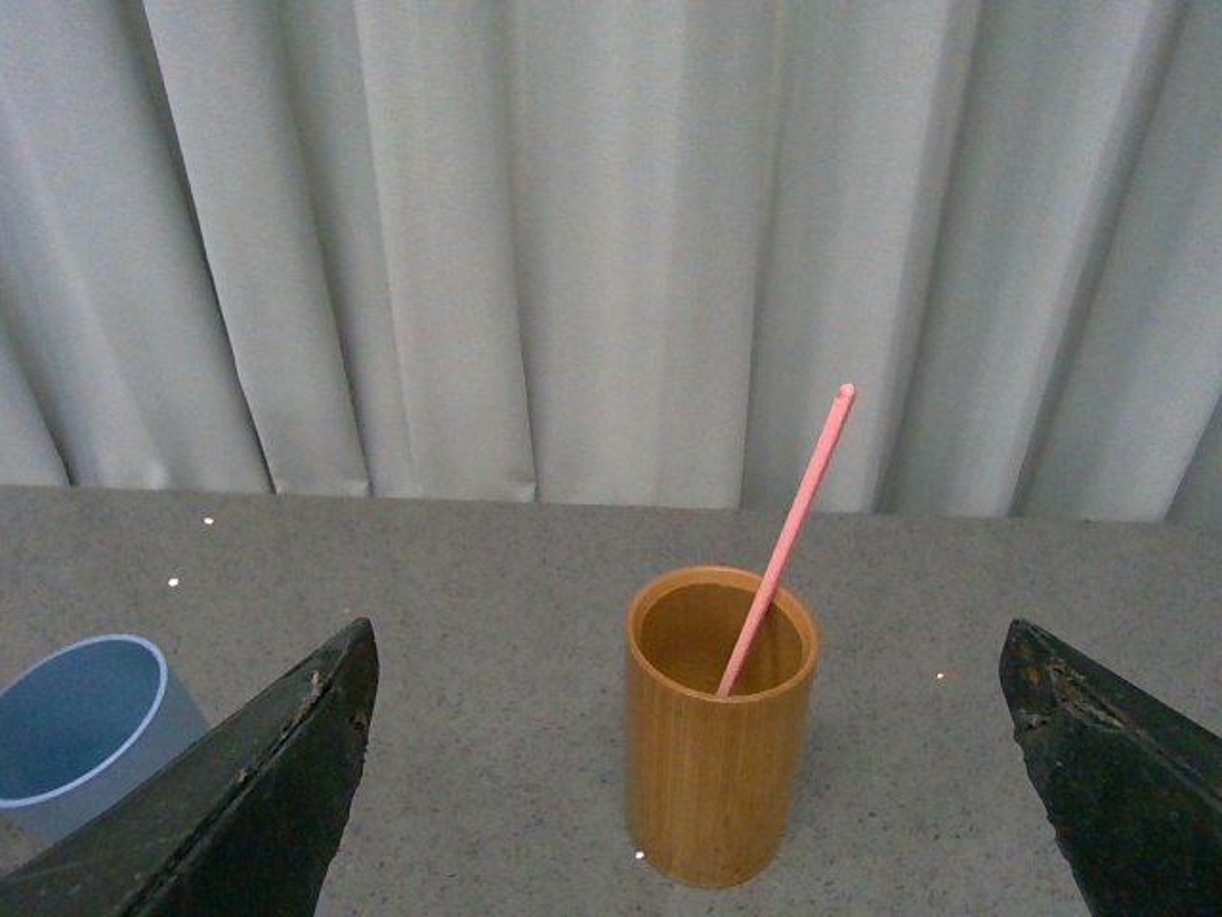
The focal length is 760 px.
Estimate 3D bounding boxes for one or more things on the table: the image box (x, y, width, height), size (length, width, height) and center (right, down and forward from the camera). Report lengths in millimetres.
brown cup: [626, 565, 195, 323], [80, 79, 127], [47, 129, 353] mm

